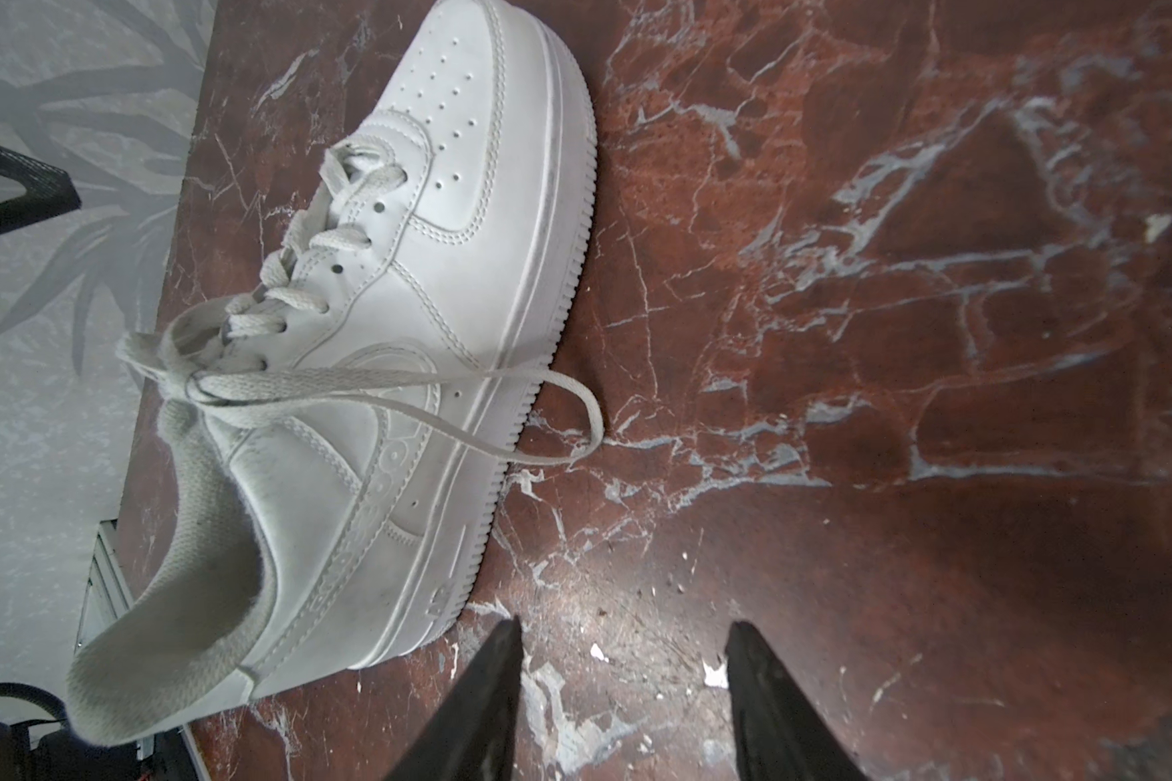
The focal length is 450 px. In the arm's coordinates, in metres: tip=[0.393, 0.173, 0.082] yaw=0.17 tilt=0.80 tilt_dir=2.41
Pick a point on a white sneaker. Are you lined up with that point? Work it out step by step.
White sneaker: at (347, 406)
Spot straight below the gripper: (728, 563)
Offset right in the image ≈ -0.105 m
Offset up in the image ≈ 0.050 m
Image right, in the arm's axes = (cos(yaw), sin(yaw)) = (cos(0.17), sin(0.17)) = (0.986, 0.169)
Image up, in the arm's axes = (-sin(yaw), cos(yaw)) = (-0.169, 0.986)
Move = offset right × image right + offset up × image up = -0.105 × (0.986, 0.169) + 0.050 × (-0.169, 0.986) = (-0.112, 0.032) m
Target = tip + move = (0.393, 0.173) + (-0.112, 0.032) = (0.281, 0.205) m
Length of the move = √((-0.112)² + 0.032²) = 0.116 m
Lined up (within 0.02 m)? 0.116 ≥ 0.02, so no
